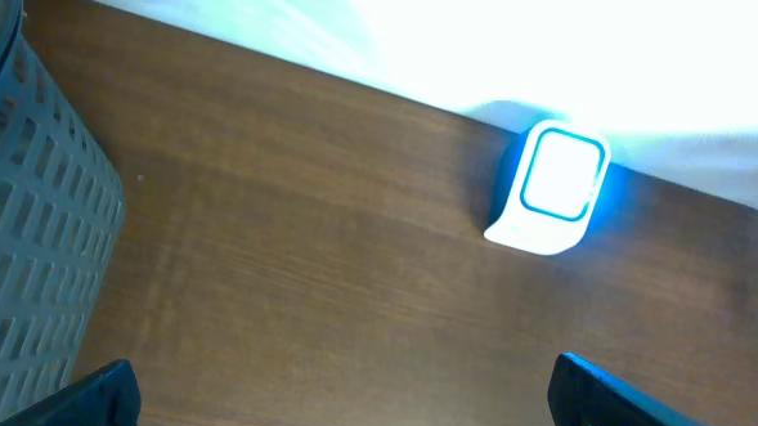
<question>Is the basket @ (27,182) beyond where the jaws end up after a 8 centimeters advance along their pointing direction?</question>
<answer>Yes.</answer>
<question>left or right of the gripper, the basket?</question>
<answer>left</answer>
